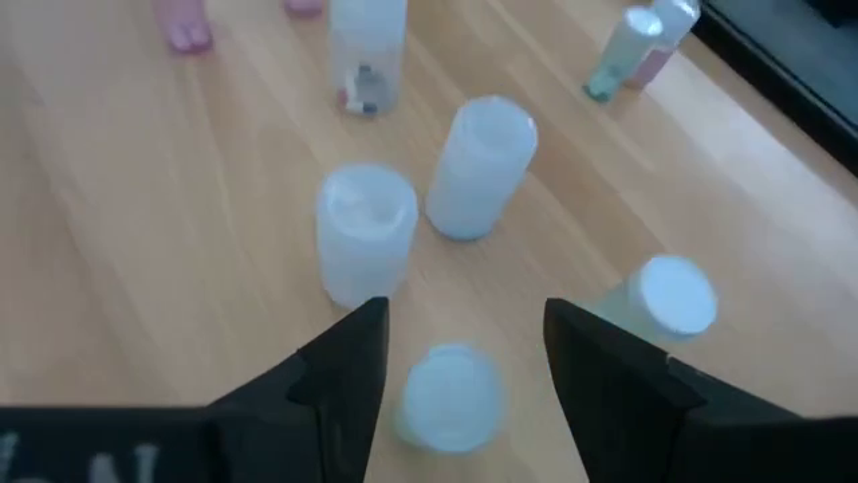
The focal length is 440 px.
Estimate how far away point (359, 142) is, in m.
0.221
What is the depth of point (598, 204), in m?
0.281
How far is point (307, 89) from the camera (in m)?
0.232
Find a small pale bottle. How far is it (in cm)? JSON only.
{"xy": [449, 395], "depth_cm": 11.5}
